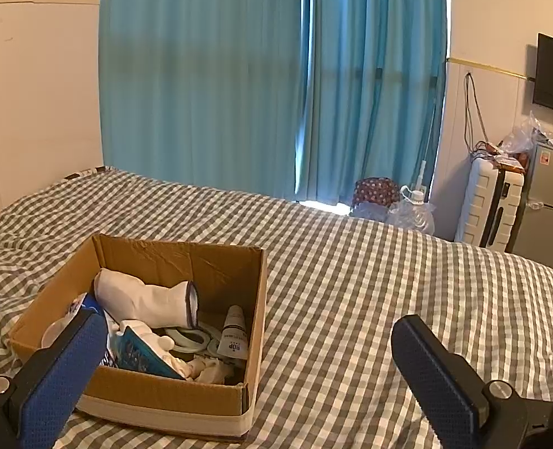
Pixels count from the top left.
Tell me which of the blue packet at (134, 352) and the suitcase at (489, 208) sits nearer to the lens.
the blue packet
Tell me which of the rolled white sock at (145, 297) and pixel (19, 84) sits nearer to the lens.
the rolled white sock at (145, 297)
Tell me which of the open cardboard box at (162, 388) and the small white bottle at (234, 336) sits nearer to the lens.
the open cardboard box
